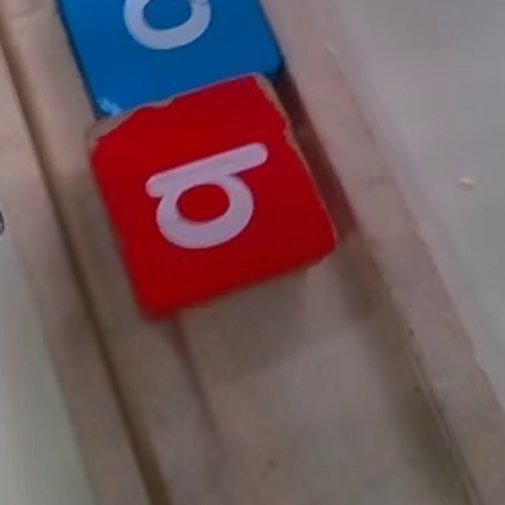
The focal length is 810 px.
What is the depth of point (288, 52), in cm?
13.3
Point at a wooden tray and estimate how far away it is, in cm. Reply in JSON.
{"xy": [319, 405], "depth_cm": 11.5}
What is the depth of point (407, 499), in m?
0.112
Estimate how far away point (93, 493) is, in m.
0.109
